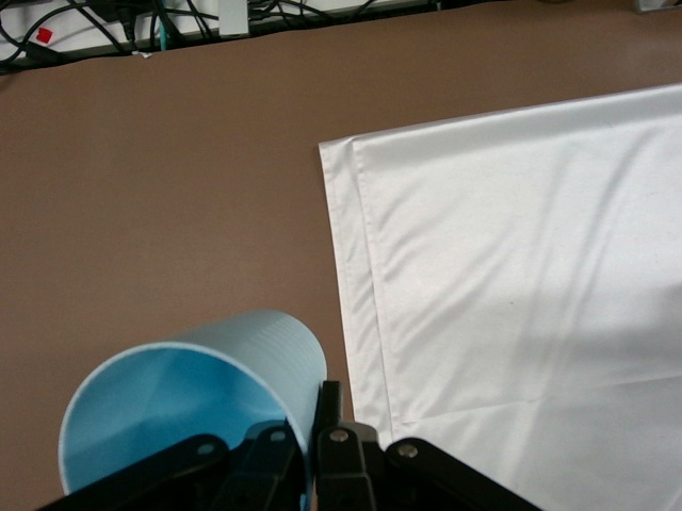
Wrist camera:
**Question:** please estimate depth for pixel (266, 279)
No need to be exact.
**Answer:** Somewhere near 51 centimeters.

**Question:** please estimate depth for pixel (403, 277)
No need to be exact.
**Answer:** Somewhere near 50 centimeters.

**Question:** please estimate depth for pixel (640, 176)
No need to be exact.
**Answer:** Somewhere near 48 centimeters.

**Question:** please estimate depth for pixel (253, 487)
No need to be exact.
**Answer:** Somewhere near 9 centimeters.

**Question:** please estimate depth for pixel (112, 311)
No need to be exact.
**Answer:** Somewhere near 52 centimeters.

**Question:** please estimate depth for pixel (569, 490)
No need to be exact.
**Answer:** Somewhere near 47 centimeters.

